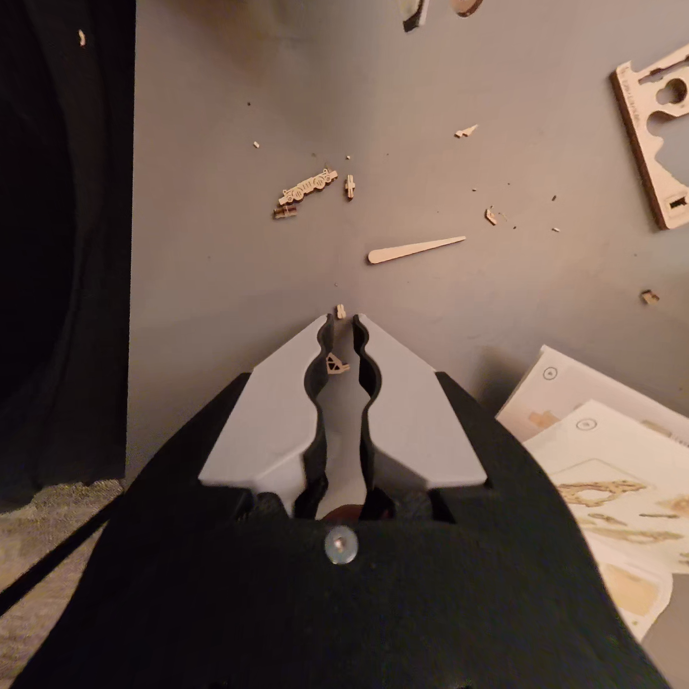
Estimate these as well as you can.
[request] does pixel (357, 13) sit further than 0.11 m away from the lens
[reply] Yes.
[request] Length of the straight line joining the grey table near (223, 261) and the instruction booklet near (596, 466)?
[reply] 0.197 m.
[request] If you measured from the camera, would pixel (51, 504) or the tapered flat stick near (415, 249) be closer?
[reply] The tapered flat stick near (415, 249).
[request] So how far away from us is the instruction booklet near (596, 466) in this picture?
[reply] 0.124 m.
